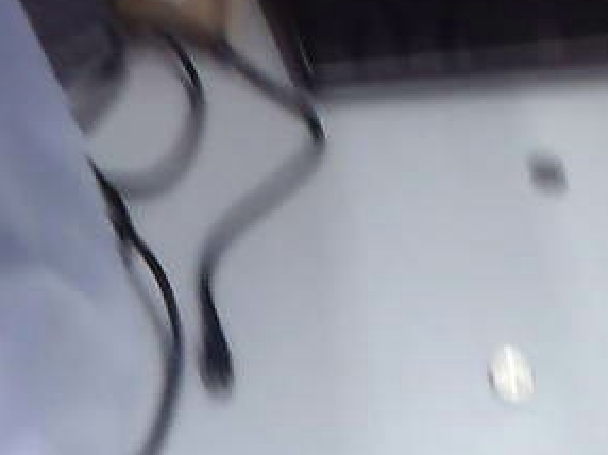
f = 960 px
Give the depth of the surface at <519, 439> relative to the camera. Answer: About 0.365 meters.
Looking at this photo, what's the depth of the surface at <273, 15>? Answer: About 0.528 meters.
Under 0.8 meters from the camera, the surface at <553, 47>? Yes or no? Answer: Yes.
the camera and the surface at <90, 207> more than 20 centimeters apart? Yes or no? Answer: Yes.
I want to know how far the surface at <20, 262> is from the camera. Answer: 0.368 meters or so.
